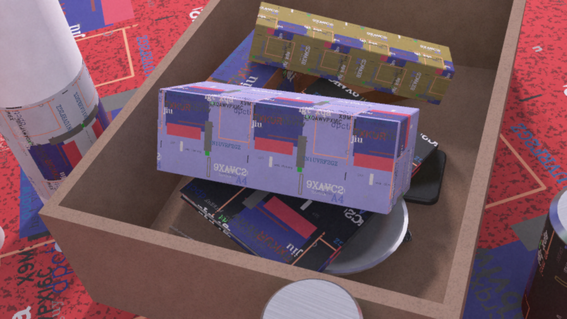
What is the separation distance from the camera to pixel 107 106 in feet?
2.365

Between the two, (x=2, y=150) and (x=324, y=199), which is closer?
(x=324, y=199)

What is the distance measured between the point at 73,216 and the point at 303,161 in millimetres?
170

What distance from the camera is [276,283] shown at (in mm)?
393

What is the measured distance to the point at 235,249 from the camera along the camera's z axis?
0.551 metres

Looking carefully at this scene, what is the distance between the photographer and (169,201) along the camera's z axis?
0.600 metres

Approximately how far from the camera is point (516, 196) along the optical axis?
1.836 ft

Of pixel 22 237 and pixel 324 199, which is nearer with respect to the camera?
pixel 324 199

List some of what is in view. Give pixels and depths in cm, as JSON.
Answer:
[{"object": "box", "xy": [351, 54], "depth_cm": 55.5}]

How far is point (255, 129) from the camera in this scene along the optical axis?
0.444 m

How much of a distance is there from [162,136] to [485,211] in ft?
0.957

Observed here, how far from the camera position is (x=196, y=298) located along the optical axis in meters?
0.452

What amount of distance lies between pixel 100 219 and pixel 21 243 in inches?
7.80

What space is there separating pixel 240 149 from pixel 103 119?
166 millimetres

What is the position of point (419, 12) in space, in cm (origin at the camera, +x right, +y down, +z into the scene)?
(14.7, -15.8, 66.5)

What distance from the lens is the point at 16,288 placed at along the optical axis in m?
0.552

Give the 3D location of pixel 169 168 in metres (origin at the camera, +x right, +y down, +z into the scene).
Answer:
(-0.088, 0.007, 0.479)

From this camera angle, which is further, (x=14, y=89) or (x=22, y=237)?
(x=22, y=237)
